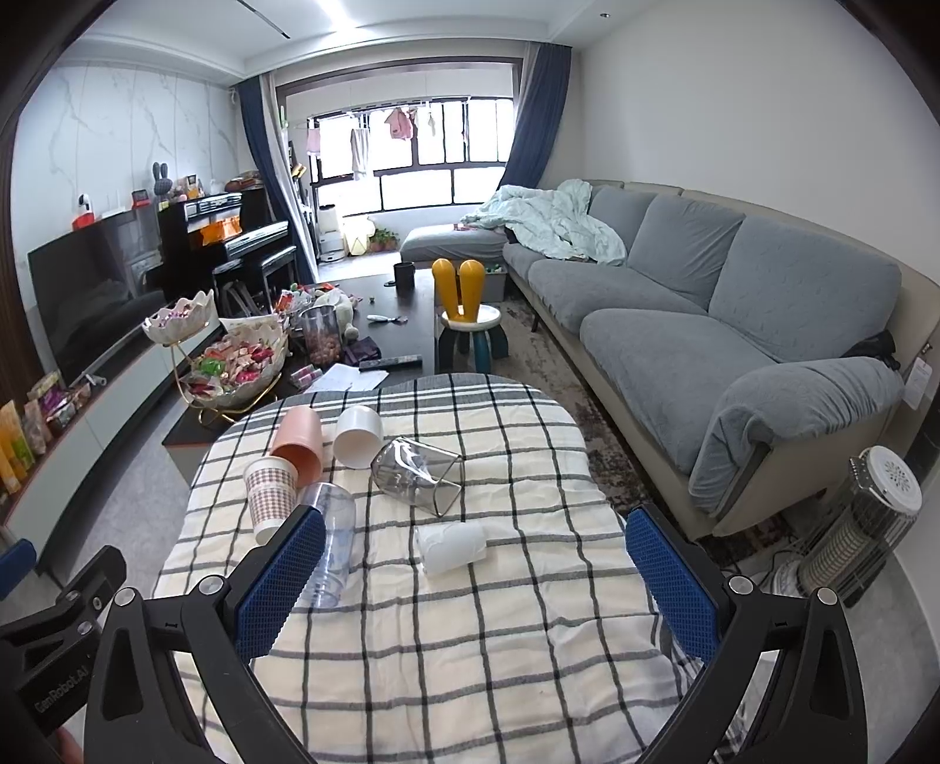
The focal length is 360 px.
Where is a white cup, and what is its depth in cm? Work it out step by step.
Pixel: (357, 441)
Opposite edges: (354, 468), (363, 406)
Apparent size = √((363 - 354)² + (468 - 406)²) = 63 px
Actual size ≈ 8.3 cm
Depth = focal length · actual size / apparent size = 360 · 8.3 / 63 = 47.4 cm
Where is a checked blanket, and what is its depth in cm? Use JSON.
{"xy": [540, 651], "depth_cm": 26.4}
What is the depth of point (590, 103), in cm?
228.1
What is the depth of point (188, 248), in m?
1.649
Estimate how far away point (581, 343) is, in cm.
126.5
